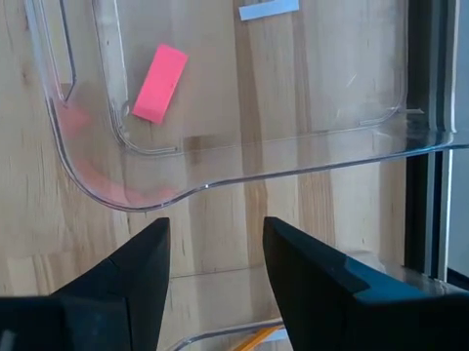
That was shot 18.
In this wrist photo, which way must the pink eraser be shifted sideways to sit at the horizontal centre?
Right.
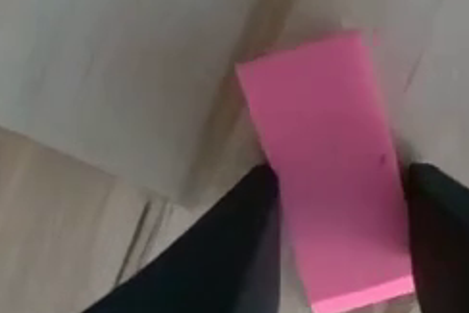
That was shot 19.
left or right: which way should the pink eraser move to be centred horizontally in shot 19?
Left.
